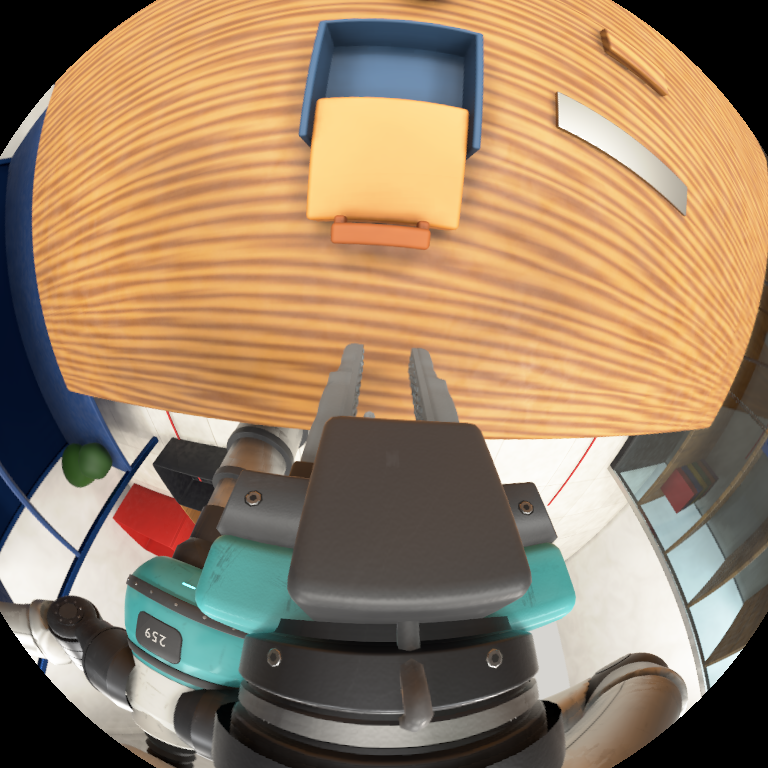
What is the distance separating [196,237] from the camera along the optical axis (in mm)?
240

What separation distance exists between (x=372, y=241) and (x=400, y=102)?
0.479 feet

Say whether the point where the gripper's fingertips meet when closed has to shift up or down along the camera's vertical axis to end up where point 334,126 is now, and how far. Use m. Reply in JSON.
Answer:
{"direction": "up", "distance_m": 0.210}

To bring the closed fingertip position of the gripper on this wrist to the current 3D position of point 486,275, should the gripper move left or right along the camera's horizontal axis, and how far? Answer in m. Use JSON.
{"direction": "right", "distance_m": 0.115}

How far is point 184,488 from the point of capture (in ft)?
5.26

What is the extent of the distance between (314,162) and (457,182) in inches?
5.03

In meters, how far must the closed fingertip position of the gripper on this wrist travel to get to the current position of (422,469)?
0.13

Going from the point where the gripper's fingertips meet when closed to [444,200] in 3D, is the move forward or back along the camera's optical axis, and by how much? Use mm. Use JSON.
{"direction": "forward", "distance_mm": 27}

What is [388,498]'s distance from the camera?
0.116 ft

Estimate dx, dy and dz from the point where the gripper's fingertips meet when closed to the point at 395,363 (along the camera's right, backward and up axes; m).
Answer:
(0.013, -0.166, 0.009)

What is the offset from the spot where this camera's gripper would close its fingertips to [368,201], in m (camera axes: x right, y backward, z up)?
(-0.015, -0.029, 0.143)

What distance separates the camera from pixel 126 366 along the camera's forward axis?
0.33 m

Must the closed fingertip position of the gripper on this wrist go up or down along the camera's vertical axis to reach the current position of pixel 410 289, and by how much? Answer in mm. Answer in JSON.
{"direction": "up", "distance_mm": 88}

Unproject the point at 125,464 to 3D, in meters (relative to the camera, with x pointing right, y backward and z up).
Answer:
(-1.733, -1.150, -0.540)

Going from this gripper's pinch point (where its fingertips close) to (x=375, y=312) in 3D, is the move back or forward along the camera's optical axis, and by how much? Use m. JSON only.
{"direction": "forward", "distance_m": 0.132}

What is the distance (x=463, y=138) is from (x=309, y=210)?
0.16 m

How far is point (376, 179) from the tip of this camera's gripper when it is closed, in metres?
0.16

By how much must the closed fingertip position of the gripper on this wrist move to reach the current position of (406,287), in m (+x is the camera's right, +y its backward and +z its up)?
(0.023, -0.116, 0.090)

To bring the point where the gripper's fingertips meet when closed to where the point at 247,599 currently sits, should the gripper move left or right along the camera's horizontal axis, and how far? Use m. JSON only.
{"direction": "left", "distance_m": 0.027}

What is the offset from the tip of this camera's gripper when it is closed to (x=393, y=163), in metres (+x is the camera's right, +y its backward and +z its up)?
(0.007, -0.010, 0.174)
